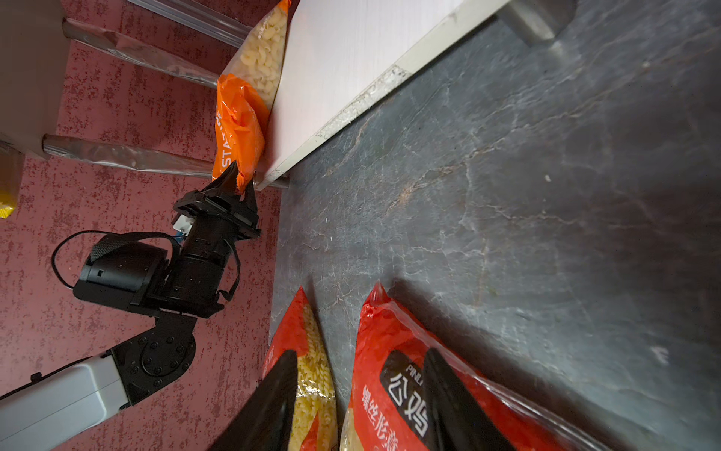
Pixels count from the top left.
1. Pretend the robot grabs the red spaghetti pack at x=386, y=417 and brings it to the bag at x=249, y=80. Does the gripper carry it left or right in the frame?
left
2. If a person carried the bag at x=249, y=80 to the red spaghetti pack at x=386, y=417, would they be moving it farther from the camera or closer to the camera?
closer
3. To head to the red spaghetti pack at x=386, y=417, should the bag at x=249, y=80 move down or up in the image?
down
